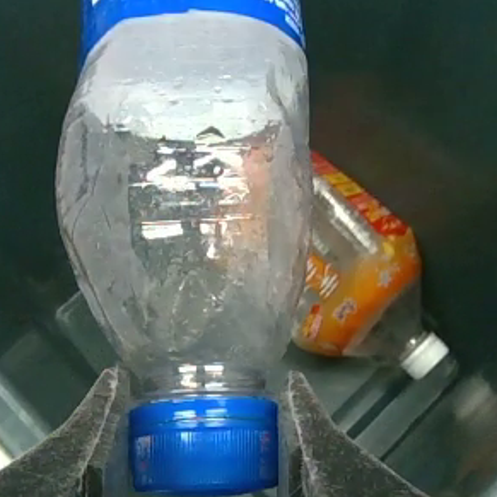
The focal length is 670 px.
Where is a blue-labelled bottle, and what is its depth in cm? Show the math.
Position in the image: (181, 178)
Endpoints: (57, 191), (309, 191)
Size in pixels = 309 - 57 = 252 px
Real size ≈ 5.4 cm
Depth = focal length · real size / size in pixels = 670 · 5.4 / 252 = 14.4 cm
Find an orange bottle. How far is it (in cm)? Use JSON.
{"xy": [361, 298], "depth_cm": 43.3}
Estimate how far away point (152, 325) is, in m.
0.132
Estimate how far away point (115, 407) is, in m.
0.122
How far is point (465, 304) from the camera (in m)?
0.446
